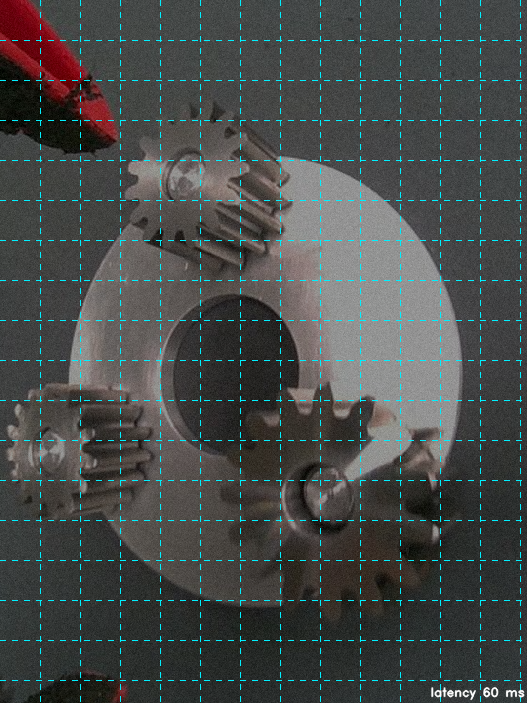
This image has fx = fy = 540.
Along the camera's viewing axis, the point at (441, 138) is 14.9 cm out.
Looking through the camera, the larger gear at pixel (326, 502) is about 12.0 cm away.
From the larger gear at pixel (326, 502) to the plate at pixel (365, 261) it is 6.6 cm.
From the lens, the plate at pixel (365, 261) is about 14.8 cm away.
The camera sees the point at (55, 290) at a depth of 21.9 cm.
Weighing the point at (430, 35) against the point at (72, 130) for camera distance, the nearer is the point at (72, 130).
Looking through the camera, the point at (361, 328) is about 14.7 cm away.
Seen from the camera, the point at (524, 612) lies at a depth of 12.9 cm.
